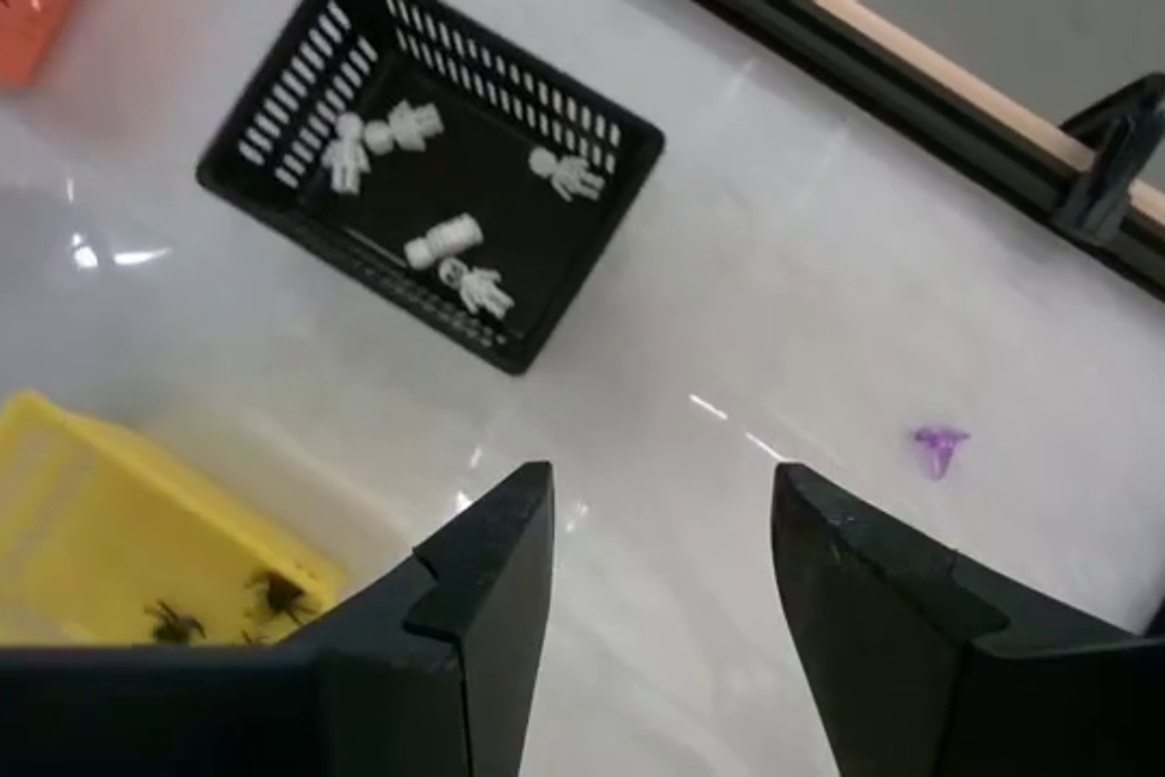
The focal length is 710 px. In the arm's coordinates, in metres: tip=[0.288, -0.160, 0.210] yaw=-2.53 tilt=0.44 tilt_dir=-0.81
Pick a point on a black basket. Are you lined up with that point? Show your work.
Black basket: pixel (367, 55)
Spot straight below the gripper: (664, 461)
Offset right in the image: about -0.133 m
Offset up in the image: about 0.183 m
Image right, in the arm's axes = (cos(yaw), sin(yaw)) = (cos(-2.53), sin(-2.53)) = (-0.819, -0.574)
Image up, in the arm's axes = (-sin(yaw), cos(yaw)) = (0.574, -0.819)
Move = offset right * image right + offset up * image up = -0.133 * (-0.819, -0.574) + 0.183 * (0.574, -0.819) = (0.214, -0.074) m
Goal = tip + move = (0.288, -0.160) + (0.214, -0.074) = (0.502, -0.234) m
Length of the move = sqrt(0.214^2 + (-0.074)^2) = 0.226 m
Lined up (within 0.02 m)? 0.226 >= 0.02, so no
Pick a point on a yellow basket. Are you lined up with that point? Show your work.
Yellow basket: pixel (85, 538)
Spot straight below the gripper: (664, 461)
Offset right in the image: about -0.266 m
Offset up in the image: about -0.037 m
Image right, in the arm's axes = (cos(yaw), sin(yaw)) = (cos(-2.53), sin(-2.53)) = (-0.819, -0.574)
Image up, in the arm's axes = (-sin(yaw), cos(yaw)) = (0.574, -0.819)
Move = offset right * image right + offset up * image up = -0.266 * (-0.819, -0.574) + (-0.037) * (0.574, -0.819) = (0.197, 0.183) m
Goal = tip + move = (0.288, -0.160) + (0.197, 0.183) = (0.485, 0.023) m
Length of the move = sqrt(0.197^2 + 0.183^2) = 0.269 m
Lined up (within 0.02 m)? 0.269 >= 0.02, so no
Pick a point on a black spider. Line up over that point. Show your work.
Black spider: pixel (175, 629)
Spot straight below the gripper: (664, 461)
Offset right in the image: about -0.221 m
Offset up in the image: about -0.077 m
Image right, in the arm's axes = (cos(yaw), sin(yaw)) = (cos(-2.53), sin(-2.53)) = (-0.819, -0.574)
Image up, in the arm's axes = (-sin(yaw), cos(yaw)) = (0.574, -0.819)
Move = offset right * image right + offset up * image up = -0.221 * (-0.819, -0.574) + (-0.077) * (0.574, -0.819) = (0.137, 0.190) m
Goal = tip + move = (0.288, -0.160) + (0.137, 0.190) = (0.425, 0.030) m
Length of the move = sqrt(0.137^2 + 0.190^2) = 0.234 m
Lined up already (within 0.02 m)? 0.234 >= 0.02, so no
